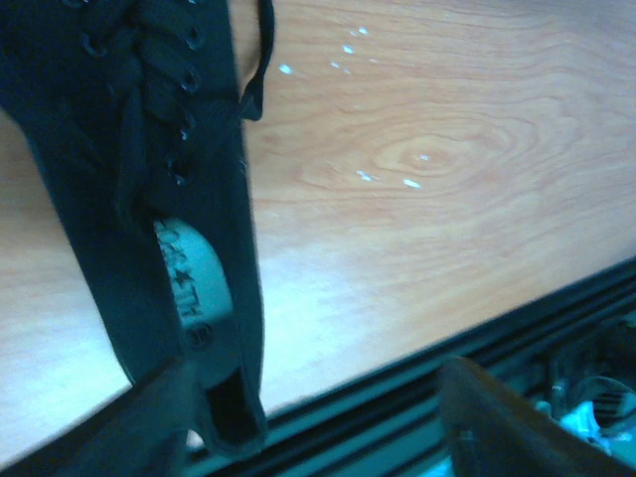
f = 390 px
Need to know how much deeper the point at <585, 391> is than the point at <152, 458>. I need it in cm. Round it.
30cm
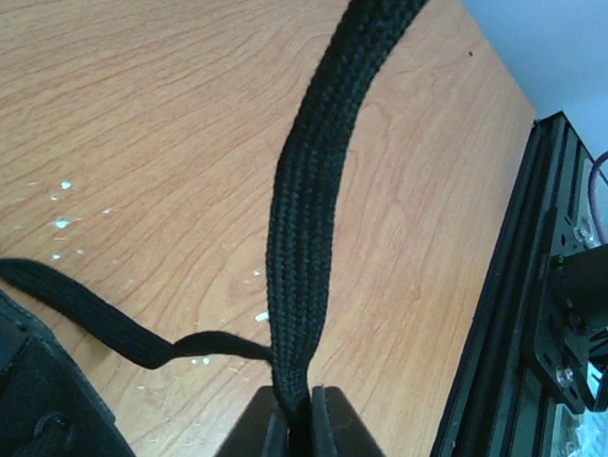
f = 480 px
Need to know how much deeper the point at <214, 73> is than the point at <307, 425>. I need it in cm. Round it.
17cm
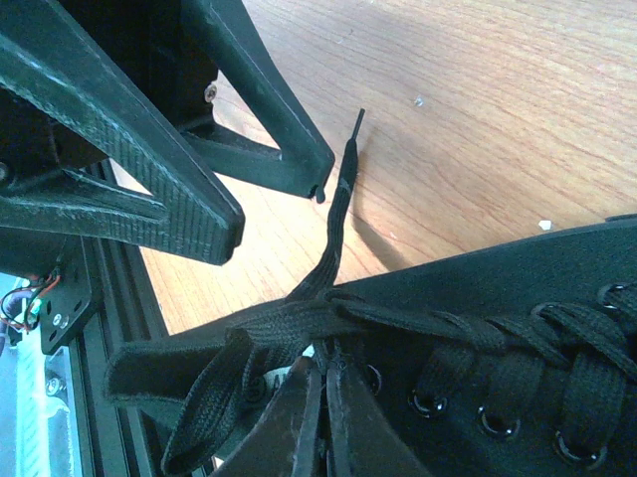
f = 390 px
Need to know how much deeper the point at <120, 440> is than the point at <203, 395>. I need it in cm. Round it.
15cm
